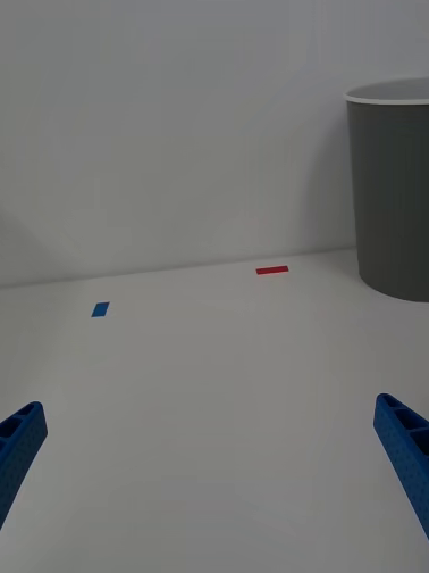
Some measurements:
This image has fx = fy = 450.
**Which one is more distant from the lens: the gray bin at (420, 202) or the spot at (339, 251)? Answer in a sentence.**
Seen from the camera, of the gray bin at (420, 202) and the spot at (339, 251) the further one is the spot at (339, 251).

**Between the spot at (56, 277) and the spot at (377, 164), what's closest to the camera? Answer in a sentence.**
When the spot at (56, 277) and the spot at (377, 164) are compared by distance to the camera, the closer is the spot at (377, 164).

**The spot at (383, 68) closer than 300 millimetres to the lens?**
No

